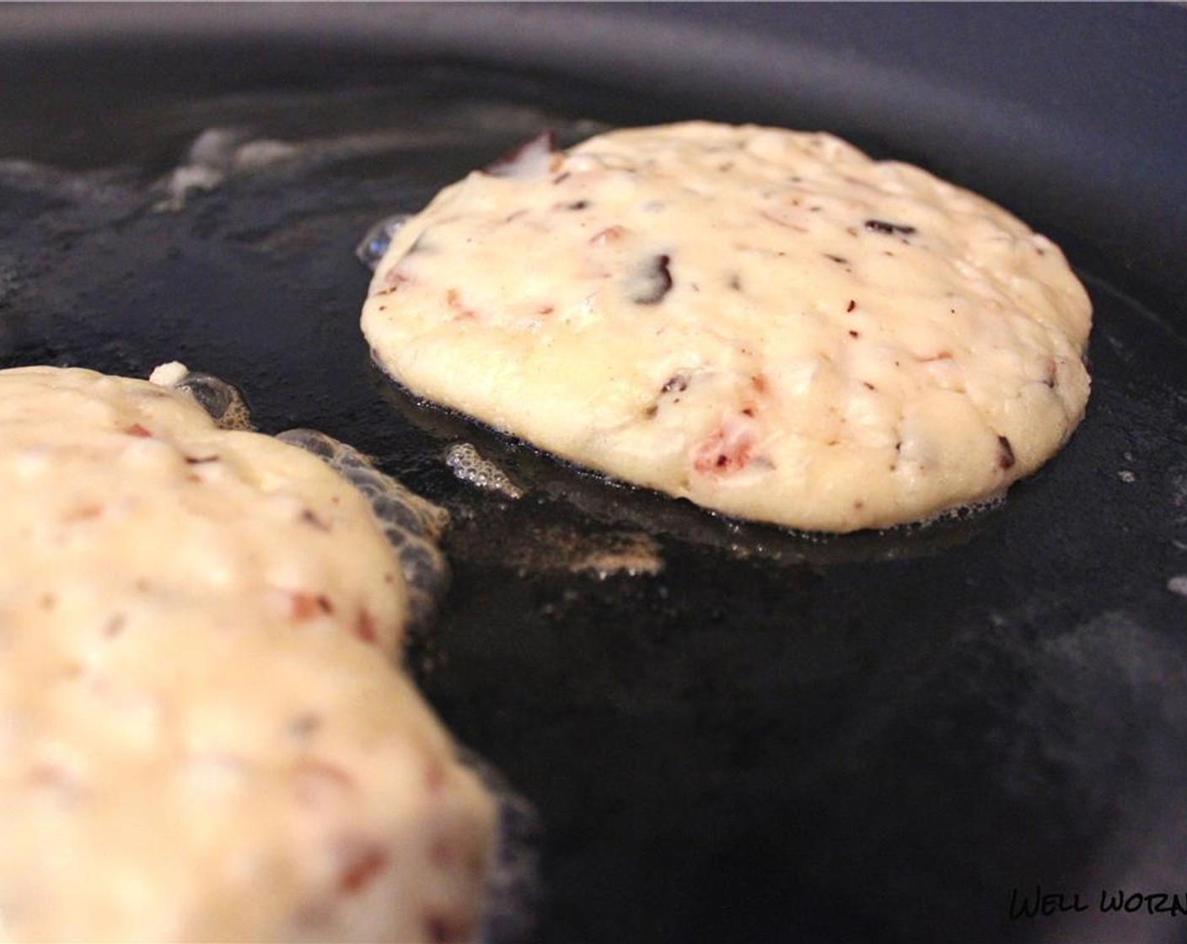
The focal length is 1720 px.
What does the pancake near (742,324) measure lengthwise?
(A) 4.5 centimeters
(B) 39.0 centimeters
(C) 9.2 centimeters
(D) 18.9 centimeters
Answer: C
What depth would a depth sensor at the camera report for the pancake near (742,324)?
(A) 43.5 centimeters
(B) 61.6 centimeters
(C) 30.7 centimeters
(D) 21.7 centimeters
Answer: D
